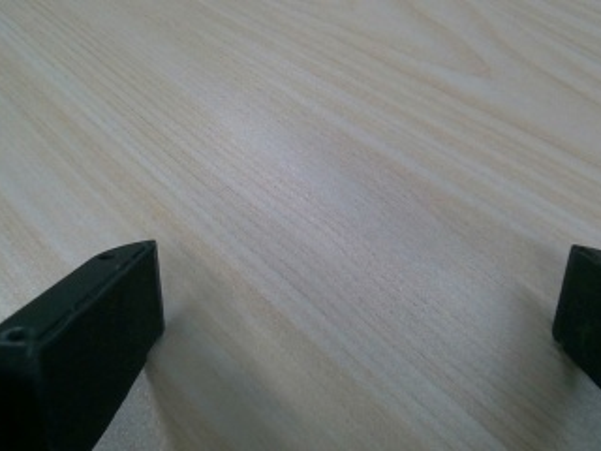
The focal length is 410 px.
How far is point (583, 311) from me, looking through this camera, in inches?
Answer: 2.9
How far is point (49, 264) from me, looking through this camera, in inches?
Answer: 4.2
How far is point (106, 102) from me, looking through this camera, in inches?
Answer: 5.2
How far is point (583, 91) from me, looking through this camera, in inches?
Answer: 5.1
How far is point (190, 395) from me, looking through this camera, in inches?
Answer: 3.6
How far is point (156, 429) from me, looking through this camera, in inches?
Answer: 3.5
